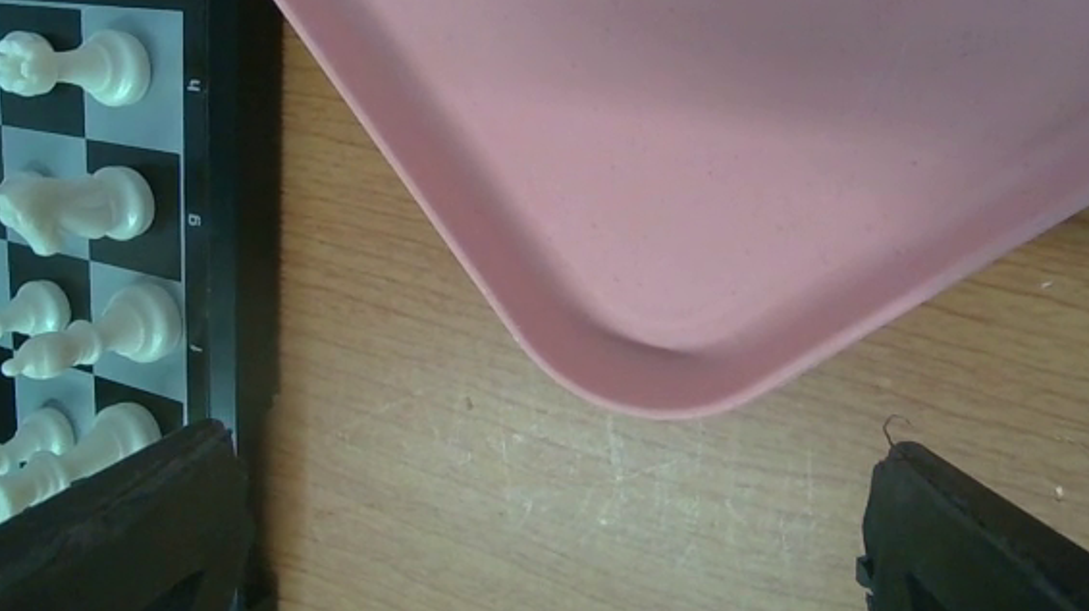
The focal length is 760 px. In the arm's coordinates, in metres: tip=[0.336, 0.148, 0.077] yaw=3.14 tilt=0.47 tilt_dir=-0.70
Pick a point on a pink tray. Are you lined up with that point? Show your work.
Pink tray: pixel (729, 41)
Spot straight below the gripper: (675, 330)
Offset right in the image ≈ 0.009 m
Offset up in the image ≈ 0.057 m
Image right, in the arm's axes = (cos(yaw), sin(yaw)) = (cos(3.14), sin(3.14)) = (-1.000, 0.002)
Image up, in the arm's axes = (-sin(yaw), cos(yaw)) = (-0.002, -1.000)
Move = offset right * image right + offset up * image up = 0.009 * (-1.000, 0.002) + 0.057 * (-0.002, -1.000) = (-0.009, -0.057) m
Target = tip + move = (0.336, 0.148) + (-0.009, -0.057) = (0.327, 0.091) m
Length of the move = sqrt((-0.009)^2 + (-0.057)^2) = 0.058 m
Lined up (within 0.02 m)? 0.058 >= 0.02, so no
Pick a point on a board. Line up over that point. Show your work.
Board: pixel (197, 137)
Spot straight below the gripper: (675, 330)
Offset right in the image ≈ -0.108 m
Offset up in the image ≈ 0.037 m
Image right, in the arm's axes = (cos(yaw), sin(yaw)) = (cos(3.14), sin(3.14)) = (-1.000, 0.002)
Image up, in the arm's axes = (-sin(yaw), cos(yaw)) = (-0.002, -1.000)
Move = offset right * image right + offset up * image up = -0.108 * (-1.000, 0.002) + 0.037 * (-0.002, -1.000) = (0.108, -0.037) m
Target = tip + move = (0.336, 0.148) + (0.108, -0.037) = (0.444, 0.111) m
Length of the move = sqrt(0.108^2 + (-0.037)^2) = 0.114 m
Lined up before moving (within 0.02 m)? 0.114 >= 0.02, so no
